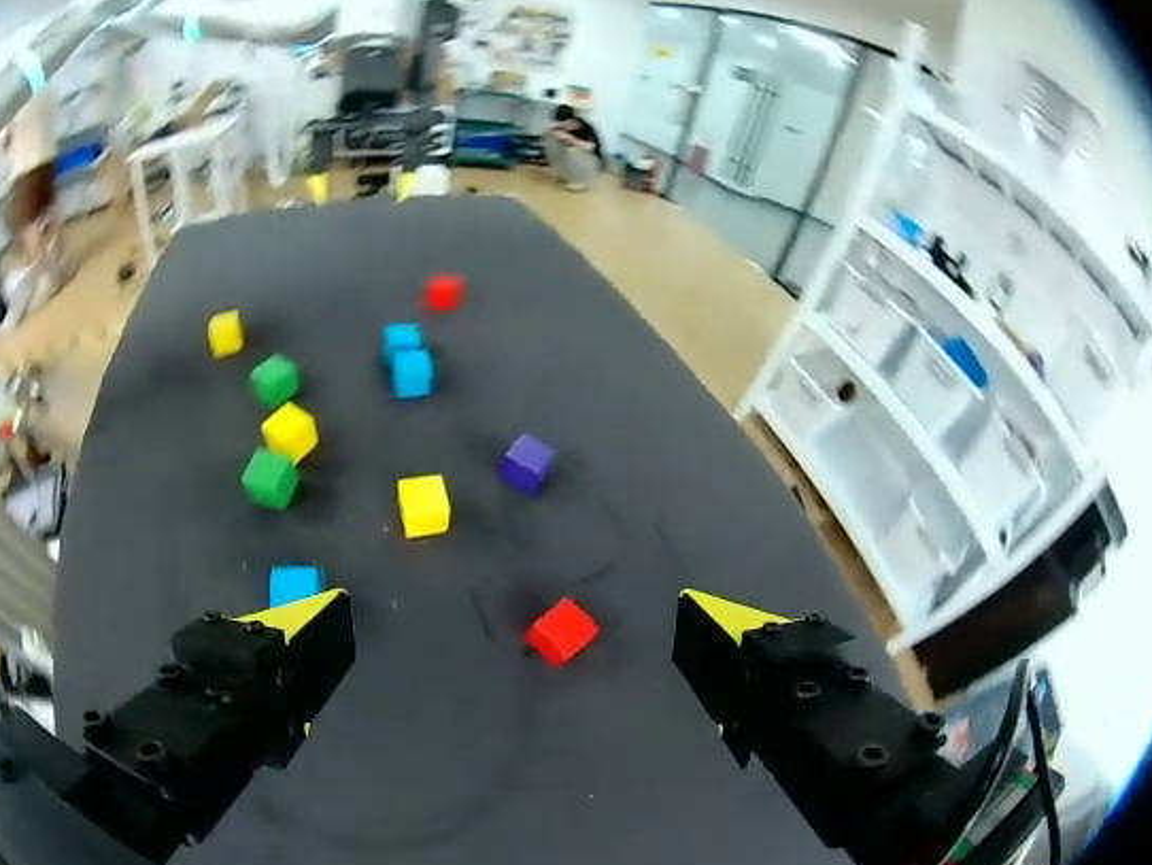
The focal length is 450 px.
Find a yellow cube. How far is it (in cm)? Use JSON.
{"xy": [424, 502], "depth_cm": 29.4}
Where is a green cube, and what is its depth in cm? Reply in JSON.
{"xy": [268, 477], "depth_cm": 27.5}
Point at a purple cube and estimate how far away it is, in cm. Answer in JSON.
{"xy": [528, 460], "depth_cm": 33.7}
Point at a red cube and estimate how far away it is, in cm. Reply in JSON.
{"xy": [562, 634], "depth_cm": 25.0}
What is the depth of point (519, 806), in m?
0.196
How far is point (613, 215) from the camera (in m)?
3.270
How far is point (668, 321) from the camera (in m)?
2.199
